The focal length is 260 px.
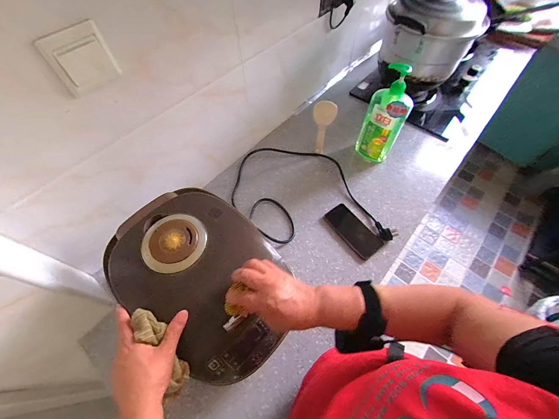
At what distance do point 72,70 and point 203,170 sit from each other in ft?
1.253

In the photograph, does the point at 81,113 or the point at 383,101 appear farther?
the point at 383,101

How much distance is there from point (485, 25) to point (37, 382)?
56.61 inches

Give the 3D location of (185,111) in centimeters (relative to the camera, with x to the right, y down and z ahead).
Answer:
(-21.9, -22.8, 59.5)

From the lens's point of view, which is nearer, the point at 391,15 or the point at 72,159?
the point at 72,159

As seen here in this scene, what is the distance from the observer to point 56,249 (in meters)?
0.534

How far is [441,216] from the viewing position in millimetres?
1528

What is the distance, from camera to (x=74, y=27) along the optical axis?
1.193 feet

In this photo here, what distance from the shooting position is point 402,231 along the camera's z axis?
704 mm

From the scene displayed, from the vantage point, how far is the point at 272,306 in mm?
340

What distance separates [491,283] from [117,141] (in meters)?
1.756

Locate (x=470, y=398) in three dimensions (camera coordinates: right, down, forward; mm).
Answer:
(157, 155, 210)

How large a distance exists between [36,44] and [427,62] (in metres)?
0.998

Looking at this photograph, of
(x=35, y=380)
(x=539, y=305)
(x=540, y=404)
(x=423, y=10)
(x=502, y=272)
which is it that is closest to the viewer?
(x=540, y=404)

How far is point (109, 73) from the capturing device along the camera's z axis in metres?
0.425

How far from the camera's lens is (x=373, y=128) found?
750 mm

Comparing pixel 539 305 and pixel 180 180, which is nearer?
pixel 180 180

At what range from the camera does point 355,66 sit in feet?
3.628

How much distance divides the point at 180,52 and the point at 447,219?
160.1 centimetres

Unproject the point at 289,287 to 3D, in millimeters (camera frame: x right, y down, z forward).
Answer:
(14, 111, 363)

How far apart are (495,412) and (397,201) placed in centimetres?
61.6

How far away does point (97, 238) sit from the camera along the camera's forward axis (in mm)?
593

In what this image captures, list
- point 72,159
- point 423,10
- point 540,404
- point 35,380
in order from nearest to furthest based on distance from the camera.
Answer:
point 540,404
point 72,159
point 35,380
point 423,10
